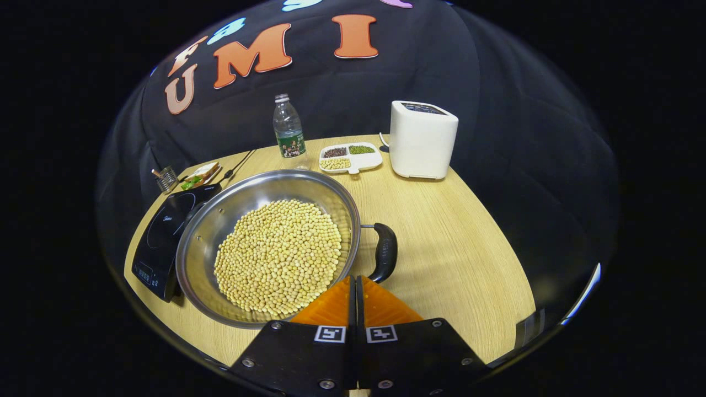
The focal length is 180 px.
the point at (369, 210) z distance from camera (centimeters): 29.4
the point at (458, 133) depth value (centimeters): 59.8
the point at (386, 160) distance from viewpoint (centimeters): 43.4
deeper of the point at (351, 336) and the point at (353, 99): point at (353, 99)
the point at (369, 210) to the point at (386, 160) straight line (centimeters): 20.5
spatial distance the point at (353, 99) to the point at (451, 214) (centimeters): 55.6
